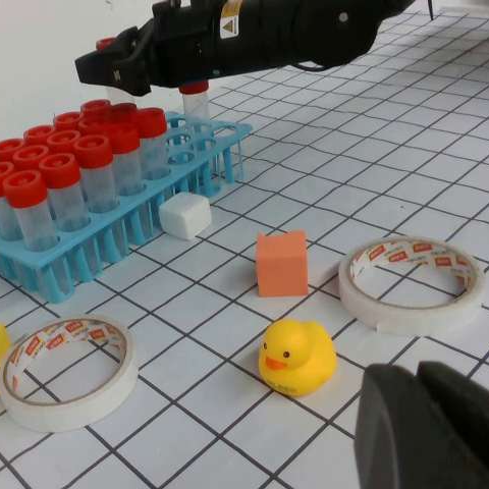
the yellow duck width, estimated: 2.0 in
